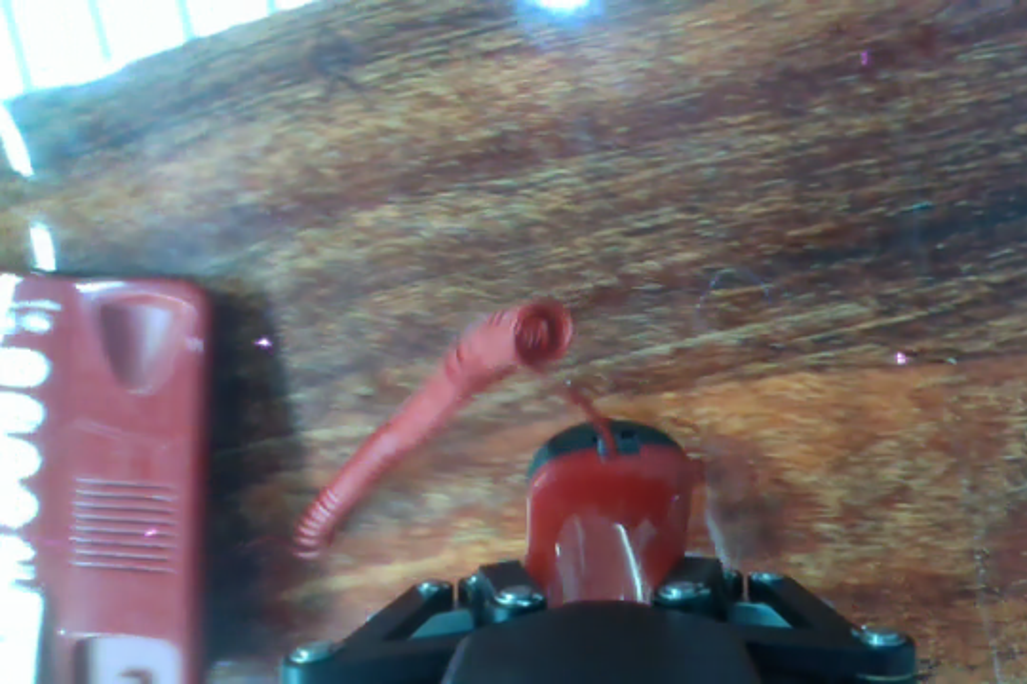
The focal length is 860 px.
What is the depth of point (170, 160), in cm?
37.5
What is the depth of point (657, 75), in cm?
34.6
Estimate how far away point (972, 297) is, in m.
0.341
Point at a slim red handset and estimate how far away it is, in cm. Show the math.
Position in the image: (518, 341)
Endpoints: (304, 514), (561, 305)
Span in pixels = √((561 - 304)² + (514 - 305)²) = 331 px
Real span ≈ 15.0 cm
Distance from the camera = focal length · real span / span in pixels = 860 · 15.0 / 331 = 39.0 cm
